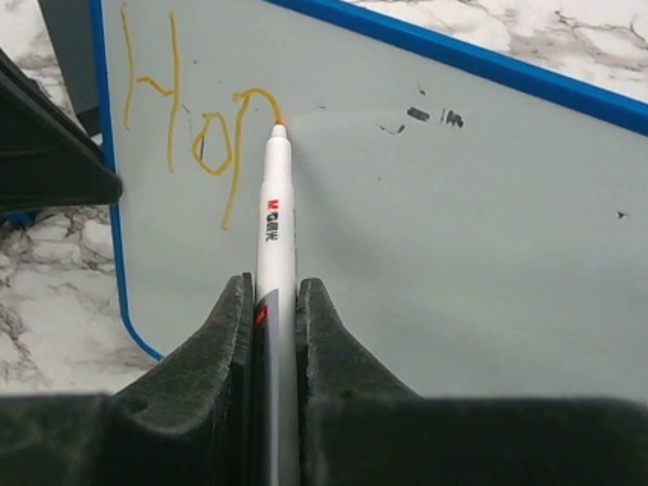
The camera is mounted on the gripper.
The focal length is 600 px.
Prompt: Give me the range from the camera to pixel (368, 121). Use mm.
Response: about 175 mm

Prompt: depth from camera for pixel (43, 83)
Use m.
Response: about 0.451 m

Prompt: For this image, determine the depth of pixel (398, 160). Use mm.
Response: about 177 mm

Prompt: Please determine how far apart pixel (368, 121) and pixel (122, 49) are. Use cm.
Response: about 10.2 cm

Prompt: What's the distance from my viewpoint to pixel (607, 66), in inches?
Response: about 16.3 in

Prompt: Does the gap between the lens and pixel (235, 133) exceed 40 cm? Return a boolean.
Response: false

